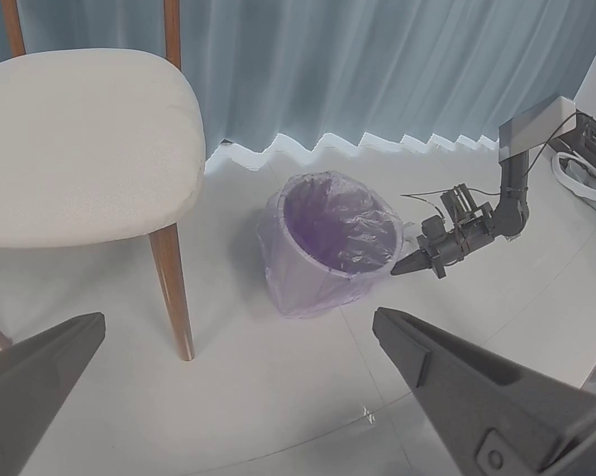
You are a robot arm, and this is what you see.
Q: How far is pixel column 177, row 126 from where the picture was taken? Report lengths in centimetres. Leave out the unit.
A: 25.6
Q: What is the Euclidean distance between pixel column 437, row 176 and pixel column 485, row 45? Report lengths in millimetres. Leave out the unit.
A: 543
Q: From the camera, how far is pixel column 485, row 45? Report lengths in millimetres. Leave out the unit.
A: 877
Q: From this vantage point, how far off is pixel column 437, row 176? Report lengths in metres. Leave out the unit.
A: 1.118
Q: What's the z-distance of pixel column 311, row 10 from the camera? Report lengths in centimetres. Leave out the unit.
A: 62.5
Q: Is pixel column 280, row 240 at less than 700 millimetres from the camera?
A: yes
